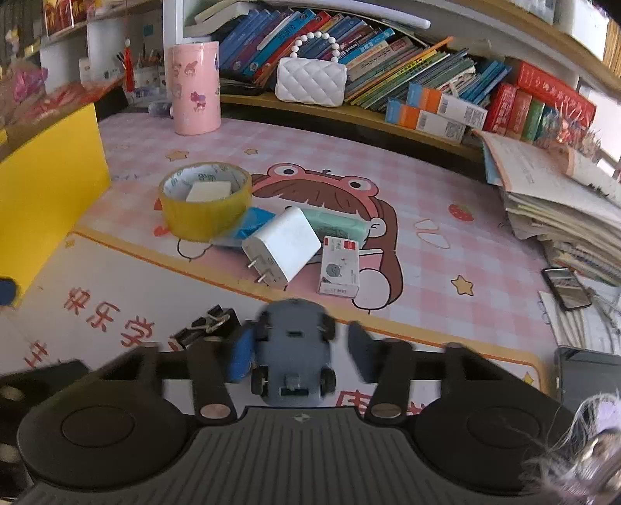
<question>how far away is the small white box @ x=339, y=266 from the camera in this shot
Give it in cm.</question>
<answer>22.7</answer>
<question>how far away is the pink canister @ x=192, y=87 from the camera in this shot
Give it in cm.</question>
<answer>38.0</answer>
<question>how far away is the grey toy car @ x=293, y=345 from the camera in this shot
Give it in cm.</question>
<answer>13.3</answer>
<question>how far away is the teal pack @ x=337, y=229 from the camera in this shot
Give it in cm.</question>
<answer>25.4</answer>
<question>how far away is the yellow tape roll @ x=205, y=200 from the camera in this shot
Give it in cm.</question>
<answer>25.5</answer>
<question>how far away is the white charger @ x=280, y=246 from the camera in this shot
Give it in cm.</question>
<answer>20.9</answer>
